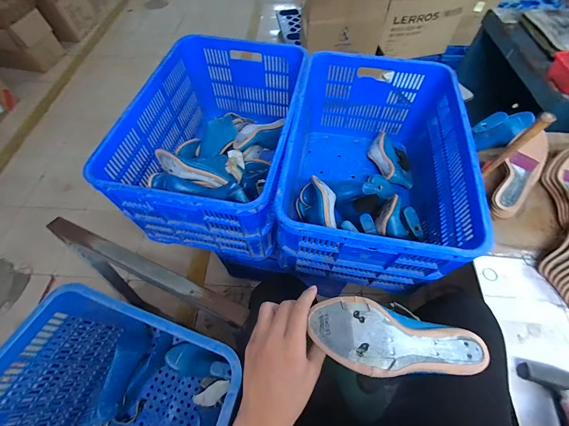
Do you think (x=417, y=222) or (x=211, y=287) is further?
(x=211, y=287)

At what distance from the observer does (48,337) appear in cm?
55.5

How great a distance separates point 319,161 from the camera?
39.45 inches

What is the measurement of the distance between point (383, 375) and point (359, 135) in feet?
3.067

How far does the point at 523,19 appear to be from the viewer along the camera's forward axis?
3.576ft

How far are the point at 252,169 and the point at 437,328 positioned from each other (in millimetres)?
673

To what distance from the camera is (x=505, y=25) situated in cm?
112.1

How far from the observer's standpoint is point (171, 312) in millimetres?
1246

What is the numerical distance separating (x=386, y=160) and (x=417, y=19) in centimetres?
176.5

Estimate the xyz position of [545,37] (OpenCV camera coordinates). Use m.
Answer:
(0.984, -0.661, 1.007)

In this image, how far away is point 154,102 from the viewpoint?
0.779m

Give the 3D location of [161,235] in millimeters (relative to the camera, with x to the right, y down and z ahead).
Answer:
(-372, 68, 805)

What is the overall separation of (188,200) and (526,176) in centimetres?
85.6

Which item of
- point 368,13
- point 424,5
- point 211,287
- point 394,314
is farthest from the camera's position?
point 424,5

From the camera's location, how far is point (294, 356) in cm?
30.0

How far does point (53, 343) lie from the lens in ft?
1.870

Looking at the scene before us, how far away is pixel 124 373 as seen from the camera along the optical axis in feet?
2.377

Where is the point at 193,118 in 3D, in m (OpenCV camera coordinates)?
(-0.352, -0.366, 1.030)

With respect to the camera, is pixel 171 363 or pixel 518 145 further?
pixel 171 363

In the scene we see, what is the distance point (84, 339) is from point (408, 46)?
2.628 m

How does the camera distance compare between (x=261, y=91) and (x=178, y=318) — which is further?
(x=178, y=318)

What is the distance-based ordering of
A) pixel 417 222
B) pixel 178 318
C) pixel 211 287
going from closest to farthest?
pixel 417 222 < pixel 178 318 < pixel 211 287

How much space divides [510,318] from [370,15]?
5.573 ft
